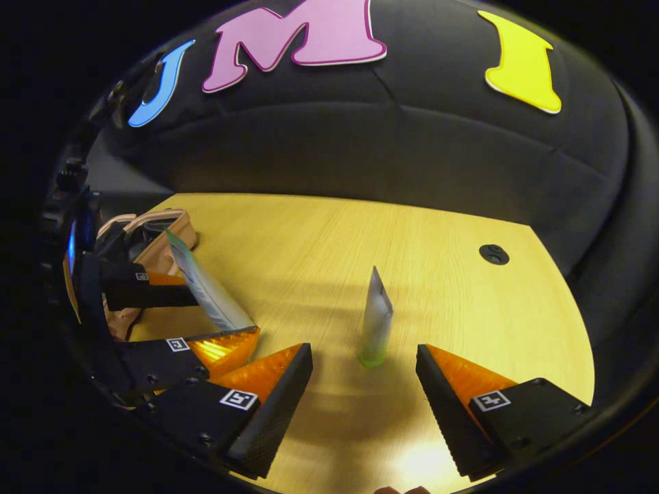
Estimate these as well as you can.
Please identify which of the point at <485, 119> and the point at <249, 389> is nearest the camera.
The point at <249, 389>.
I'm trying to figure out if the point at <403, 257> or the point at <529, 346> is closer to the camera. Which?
The point at <529, 346>.
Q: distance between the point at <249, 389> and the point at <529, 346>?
~288 mm.
